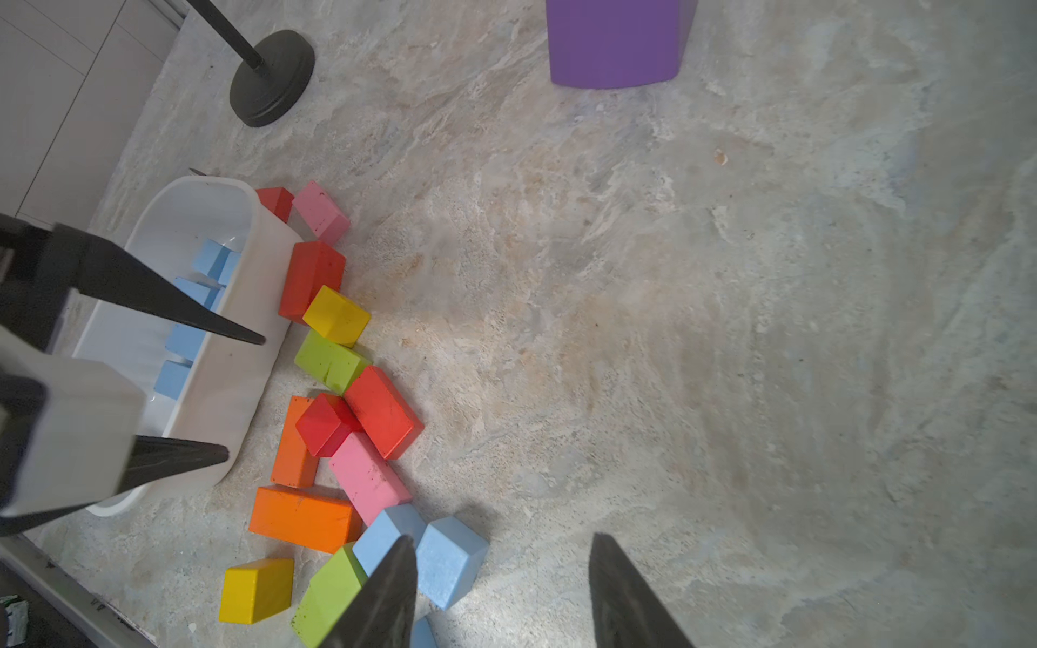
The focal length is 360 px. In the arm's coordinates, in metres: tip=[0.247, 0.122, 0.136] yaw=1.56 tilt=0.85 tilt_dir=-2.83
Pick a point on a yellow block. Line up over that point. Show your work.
Yellow block: pixel (257, 584)
Going straight down, the gripper lands at: (580, 511)
Gap right in the image ≈ -0.209 m
Gap up in the image ≈ -0.046 m
Image right, in the arm's axes = (cos(yaw), sin(yaw)) = (cos(1.56), sin(1.56)) = (0.011, 1.000)
Image up, in the arm's axes = (-sin(yaw), cos(yaw)) = (-1.000, 0.011)
Move = gap right × image right + gap up × image up = -0.209 × (0.011, 1.000) + (-0.046) × (-1.000, 0.011) = (0.044, -0.210) m
Goal = tip + move = (0.247, 0.122) + (0.044, -0.210) = (0.291, -0.088) m
Length of the move = √(0.044² + (-0.210)²) = 0.215 m
Already lined up (within 0.02 m)? 0.215 ≥ 0.02, so no
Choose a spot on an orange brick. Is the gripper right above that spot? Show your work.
Orange brick: pixel (300, 518)
Going straight down, the gripper lands at: (580, 511)
Gap right in the image ≈ -0.193 m
Gap up in the image ≈ -0.010 m
Image right, in the arm's axes = (cos(yaw), sin(yaw)) = (cos(1.56), sin(1.56)) = (0.011, 1.000)
Image up, in the arm's axes = (-sin(yaw), cos(yaw)) = (-1.000, 0.011)
Move = gap right × image right + gap up × image up = -0.193 × (0.011, 1.000) + (-0.010) × (-1.000, 0.011) = (0.008, -0.193) m
Goal = tip + move = (0.247, 0.122) + (0.008, -0.193) = (0.255, -0.071) m
Length of the move = √(0.008² + (-0.193)²) = 0.193 m
Lined up (within 0.02 m)? 0.193 ≥ 0.02, so no
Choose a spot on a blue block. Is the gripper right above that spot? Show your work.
Blue block: pixel (451, 549)
Going straight down, the gripper lands at: (580, 511)
Gap right in the image ≈ -0.068 m
Gap up in the image ≈ -0.019 m
Image right, in the arm's axes = (cos(yaw), sin(yaw)) = (cos(1.56), sin(1.56)) = (0.011, 1.000)
Image up, in the arm's axes = (-sin(yaw), cos(yaw)) = (-1.000, 0.011)
Move = gap right × image right + gap up × image up = -0.068 × (0.011, 1.000) + (-0.019) × (-1.000, 0.011) = (0.018, -0.068) m
Goal = tip + move = (0.247, 0.122) + (0.018, -0.068) = (0.265, 0.054) m
Length of the move = √(0.018² + (-0.068)²) = 0.070 m
Lined up (within 0.02 m)? 0.070 ≥ 0.02, so no
